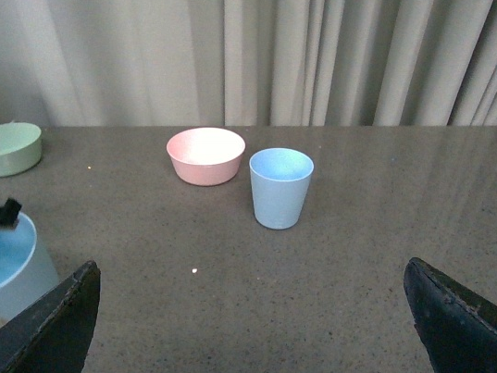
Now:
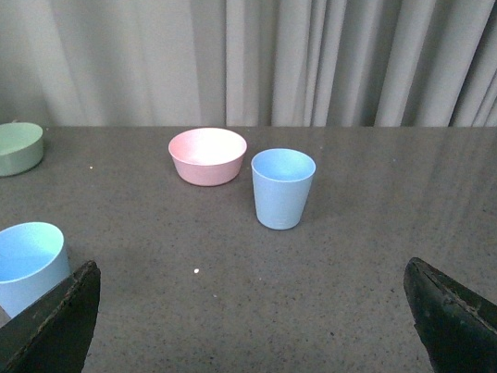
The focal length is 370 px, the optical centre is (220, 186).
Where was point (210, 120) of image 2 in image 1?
[209, 120]
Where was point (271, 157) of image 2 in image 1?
[269, 157]
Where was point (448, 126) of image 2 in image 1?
[447, 125]
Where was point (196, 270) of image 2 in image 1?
[194, 270]
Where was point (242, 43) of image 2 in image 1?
[240, 43]
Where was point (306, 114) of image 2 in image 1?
[305, 113]
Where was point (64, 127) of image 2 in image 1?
[62, 127]
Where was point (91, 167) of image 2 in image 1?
[89, 168]
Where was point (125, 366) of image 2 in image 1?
[123, 367]
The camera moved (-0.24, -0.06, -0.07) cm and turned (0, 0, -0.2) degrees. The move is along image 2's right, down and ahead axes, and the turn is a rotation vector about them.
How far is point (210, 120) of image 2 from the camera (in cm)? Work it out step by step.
Match in image 1: (209, 120)
Lens distortion: small
Without the rotation = (209, 120) rotated by (0, 0, 0.2) degrees = (209, 120)
Parallax in x = 209 - 210 = -1 px, too small to triangulate
Depth by eye ~ 73.6 cm
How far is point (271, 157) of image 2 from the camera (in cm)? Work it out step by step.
Match in image 1: (269, 157)
Lens distortion: small
Without the rotation = (269, 157) rotated by (0, 0, 0.2) degrees = (269, 157)
Parallax in x = 269 - 271 = -2 px, too small to triangulate
Depth by eye ~ 47.5 cm
